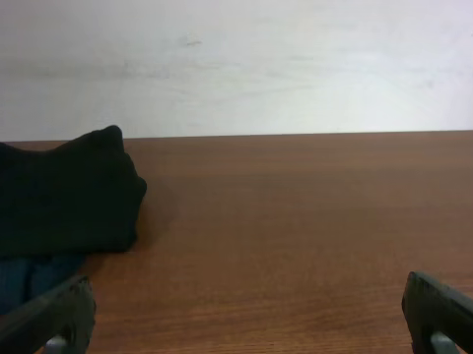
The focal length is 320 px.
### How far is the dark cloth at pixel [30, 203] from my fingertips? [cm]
About 35.0 cm straight-line.

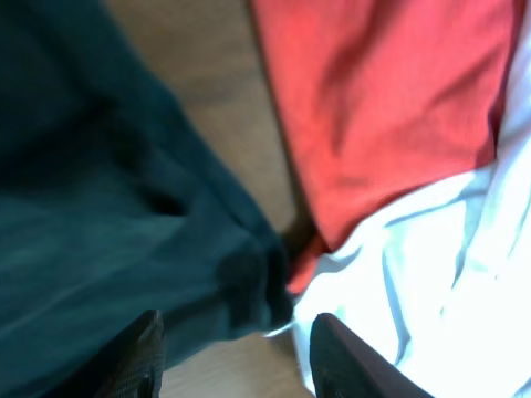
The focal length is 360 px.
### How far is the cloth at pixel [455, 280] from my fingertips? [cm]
About 12.6 cm straight-line.

